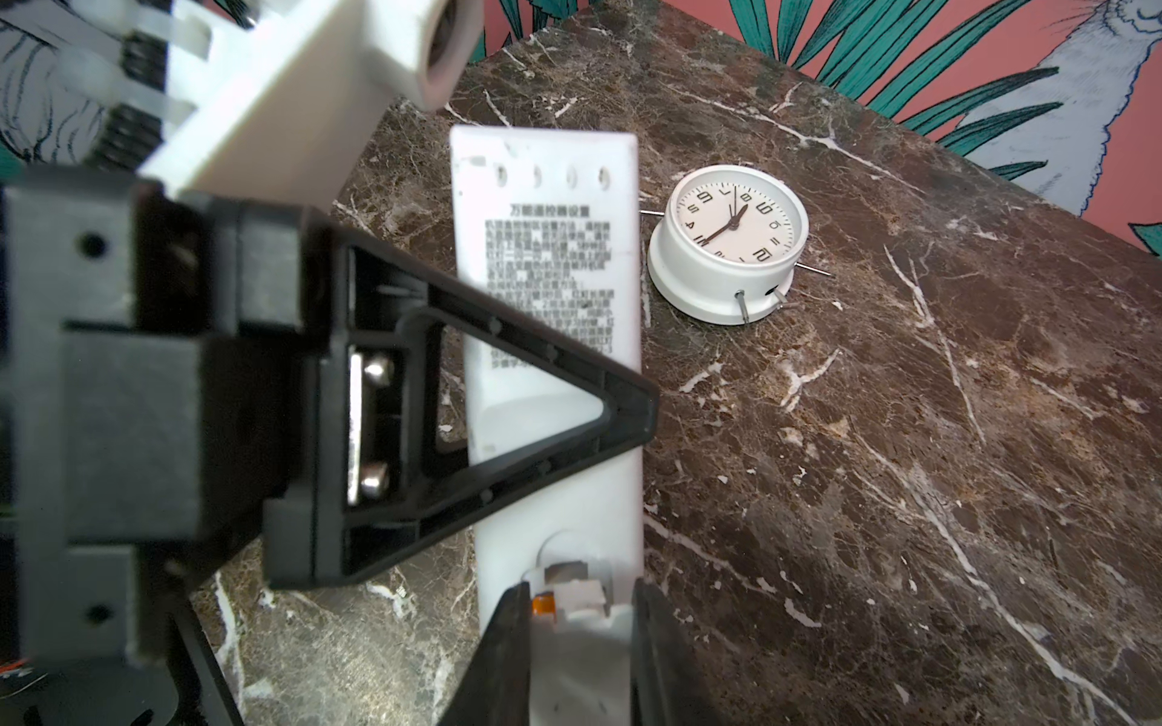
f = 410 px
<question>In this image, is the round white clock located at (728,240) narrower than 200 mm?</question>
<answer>yep</answer>
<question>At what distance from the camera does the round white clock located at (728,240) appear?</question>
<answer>0.298 m</answer>
